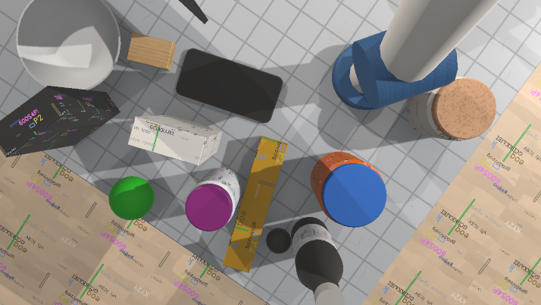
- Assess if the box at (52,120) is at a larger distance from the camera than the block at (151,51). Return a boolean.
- false
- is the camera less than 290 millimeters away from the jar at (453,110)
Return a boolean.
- false
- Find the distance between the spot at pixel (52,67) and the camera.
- 619 millimeters
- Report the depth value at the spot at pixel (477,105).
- 528 millimeters
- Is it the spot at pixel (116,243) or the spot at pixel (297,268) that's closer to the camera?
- the spot at pixel (297,268)
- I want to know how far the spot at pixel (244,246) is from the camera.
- 621 millimeters
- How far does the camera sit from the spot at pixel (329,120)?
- 638 millimeters
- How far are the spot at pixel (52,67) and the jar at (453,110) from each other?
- 587 millimeters
